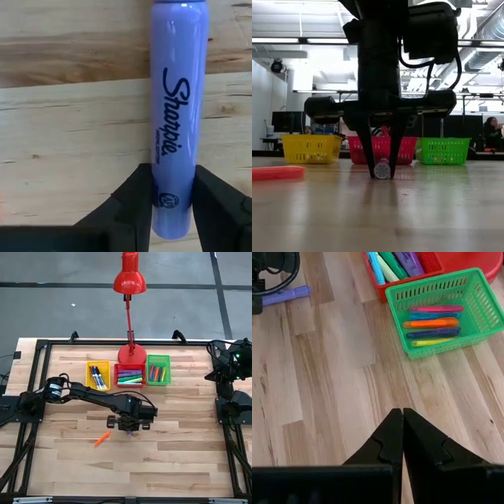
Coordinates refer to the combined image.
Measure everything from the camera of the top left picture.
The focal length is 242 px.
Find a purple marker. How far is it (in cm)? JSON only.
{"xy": [178, 111], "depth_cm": 6.7}
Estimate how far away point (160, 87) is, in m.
0.064
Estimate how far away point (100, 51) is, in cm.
6.2
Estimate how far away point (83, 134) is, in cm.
7.4
